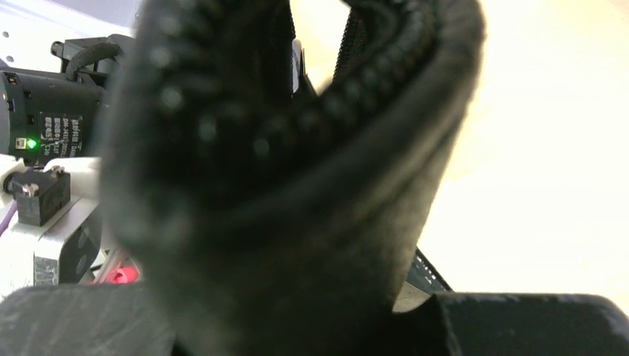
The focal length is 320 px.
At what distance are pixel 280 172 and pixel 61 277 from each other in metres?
0.15

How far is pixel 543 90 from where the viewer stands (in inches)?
12.52

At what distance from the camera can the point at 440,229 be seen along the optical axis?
1.285ft

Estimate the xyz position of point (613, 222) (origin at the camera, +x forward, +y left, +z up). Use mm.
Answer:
(305, -281, -38)

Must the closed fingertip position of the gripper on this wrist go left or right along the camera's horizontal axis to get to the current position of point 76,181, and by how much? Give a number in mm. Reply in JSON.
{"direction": "left", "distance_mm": 115}

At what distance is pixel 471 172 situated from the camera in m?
0.36

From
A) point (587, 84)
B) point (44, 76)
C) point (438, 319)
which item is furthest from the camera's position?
point (587, 84)

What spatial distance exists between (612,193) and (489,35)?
0.640 feet

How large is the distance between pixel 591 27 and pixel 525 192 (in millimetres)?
163

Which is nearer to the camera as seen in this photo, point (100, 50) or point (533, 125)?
point (100, 50)

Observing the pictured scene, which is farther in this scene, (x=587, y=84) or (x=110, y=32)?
(x=110, y=32)

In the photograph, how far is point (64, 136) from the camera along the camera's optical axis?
0.19 metres

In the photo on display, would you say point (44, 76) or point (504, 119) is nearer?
point (44, 76)

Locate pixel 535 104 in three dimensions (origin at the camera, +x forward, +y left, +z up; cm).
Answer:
(32.3, -21.8, 7.9)

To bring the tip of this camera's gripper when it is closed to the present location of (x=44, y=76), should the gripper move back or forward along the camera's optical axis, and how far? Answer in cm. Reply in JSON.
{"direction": "forward", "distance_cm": 5.2}

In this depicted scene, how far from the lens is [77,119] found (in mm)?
199

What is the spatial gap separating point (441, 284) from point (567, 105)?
0.782ft

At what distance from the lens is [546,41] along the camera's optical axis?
31.1cm

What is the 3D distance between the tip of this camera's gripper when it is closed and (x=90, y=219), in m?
0.11

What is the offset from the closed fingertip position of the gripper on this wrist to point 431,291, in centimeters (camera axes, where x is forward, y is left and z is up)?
(25.7, -14.2, -11.1)

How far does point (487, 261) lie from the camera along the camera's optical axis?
1.209 feet

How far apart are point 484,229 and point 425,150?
0.36m

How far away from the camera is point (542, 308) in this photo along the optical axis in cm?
3.4

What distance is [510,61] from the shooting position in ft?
1.08

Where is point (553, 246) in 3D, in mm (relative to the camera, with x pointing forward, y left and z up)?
(333, -244, -67)

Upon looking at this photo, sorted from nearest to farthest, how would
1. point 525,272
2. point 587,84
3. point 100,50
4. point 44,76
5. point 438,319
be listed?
point 438,319 → point 44,76 → point 100,50 → point 587,84 → point 525,272

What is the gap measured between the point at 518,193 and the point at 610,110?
0.353 ft
